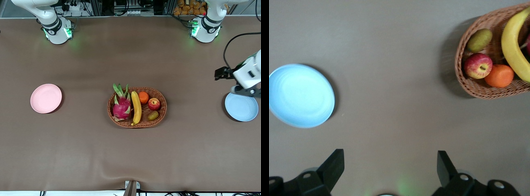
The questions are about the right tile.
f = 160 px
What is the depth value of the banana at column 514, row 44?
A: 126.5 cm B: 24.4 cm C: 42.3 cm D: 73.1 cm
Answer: C: 42.3 cm
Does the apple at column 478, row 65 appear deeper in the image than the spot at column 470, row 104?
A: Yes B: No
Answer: B: No
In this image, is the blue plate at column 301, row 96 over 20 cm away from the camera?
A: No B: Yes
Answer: B: Yes
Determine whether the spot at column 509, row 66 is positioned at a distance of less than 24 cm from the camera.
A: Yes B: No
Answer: B: No
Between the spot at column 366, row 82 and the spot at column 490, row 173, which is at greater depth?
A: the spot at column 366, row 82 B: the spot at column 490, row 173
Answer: B: the spot at column 490, row 173
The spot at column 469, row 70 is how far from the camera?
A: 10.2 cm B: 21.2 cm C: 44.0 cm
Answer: C: 44.0 cm
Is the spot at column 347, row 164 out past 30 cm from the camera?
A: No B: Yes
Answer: B: Yes
